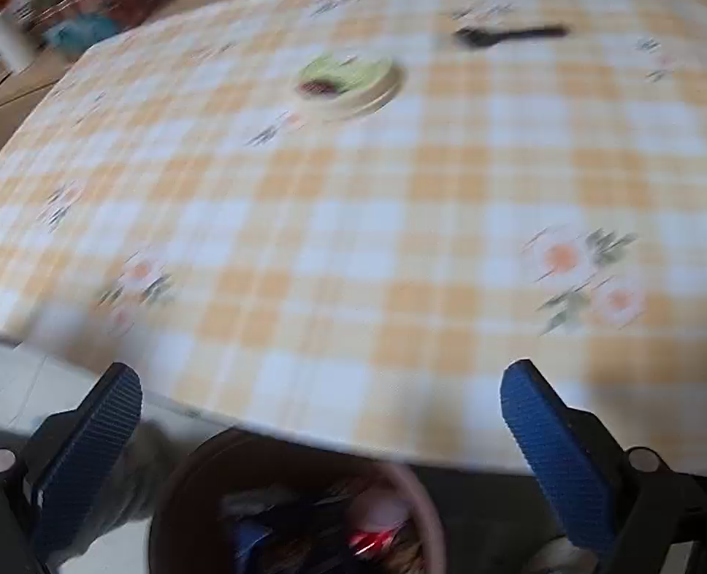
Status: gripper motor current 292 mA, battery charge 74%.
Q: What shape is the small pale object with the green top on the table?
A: Round and flat
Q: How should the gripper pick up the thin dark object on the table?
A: Grip it gently across its narrow handle.
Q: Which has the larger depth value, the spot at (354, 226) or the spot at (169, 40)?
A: That would be the spot at (169, 40).
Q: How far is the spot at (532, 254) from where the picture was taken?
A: Maybe 22.5 centimeters.
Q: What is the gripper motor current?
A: The gripper motor current is 292 mA.
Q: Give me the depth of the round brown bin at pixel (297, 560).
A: The round brown bin at pixel (297, 560) sits about 36.6 centimeters away.
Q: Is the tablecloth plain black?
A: No, it isn't.
